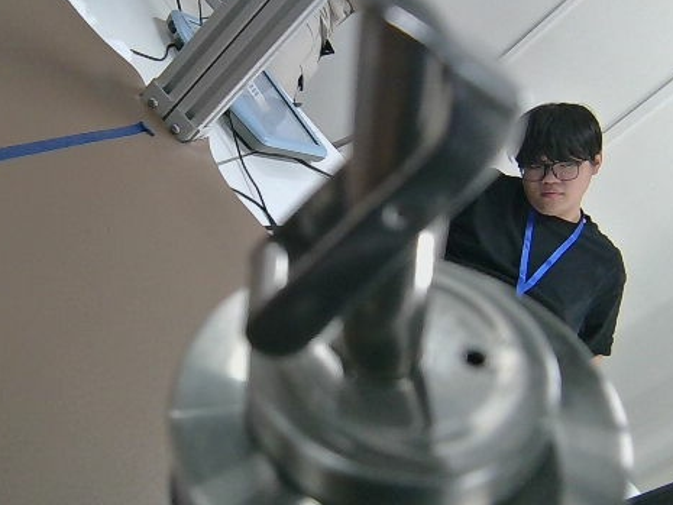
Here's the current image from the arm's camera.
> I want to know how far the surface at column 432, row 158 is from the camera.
about 11.3 centimetres
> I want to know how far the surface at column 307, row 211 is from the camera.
about 13.3 centimetres
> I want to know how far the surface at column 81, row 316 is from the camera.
about 40.2 centimetres
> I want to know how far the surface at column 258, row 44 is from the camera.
about 57.9 centimetres
